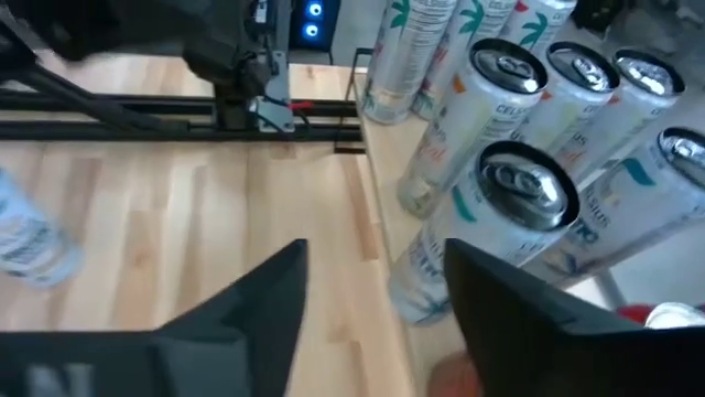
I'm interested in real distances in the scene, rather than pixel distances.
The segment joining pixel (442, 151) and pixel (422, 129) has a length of 141 mm.
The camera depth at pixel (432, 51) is 331 mm.
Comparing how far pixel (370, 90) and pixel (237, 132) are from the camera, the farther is pixel (237, 132).
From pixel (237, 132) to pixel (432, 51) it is 309 mm.
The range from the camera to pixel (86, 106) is 436 mm.
